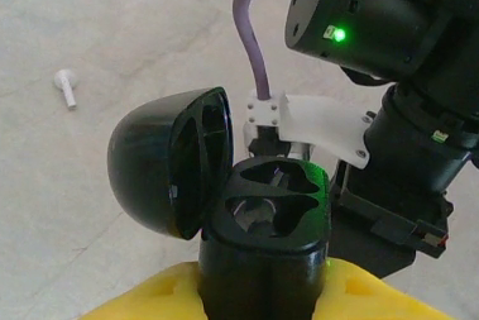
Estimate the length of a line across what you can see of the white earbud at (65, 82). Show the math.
Actual size ≈ 2.5 cm
Edges: (65, 68), (65, 101)
Apparent size = 101 - 68 = 33 px
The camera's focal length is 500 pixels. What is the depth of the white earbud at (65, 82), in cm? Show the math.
Depth = focal length · actual size / apparent size = 500 · 2.5 / 33 = 37.9 cm
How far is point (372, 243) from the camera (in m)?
0.295
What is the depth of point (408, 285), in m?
0.369
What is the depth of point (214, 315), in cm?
7.5
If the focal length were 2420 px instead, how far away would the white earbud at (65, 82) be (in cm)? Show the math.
Depth = focal length · actual size / apparent size = 2420 · 2.5 / 33 = 183.3 cm
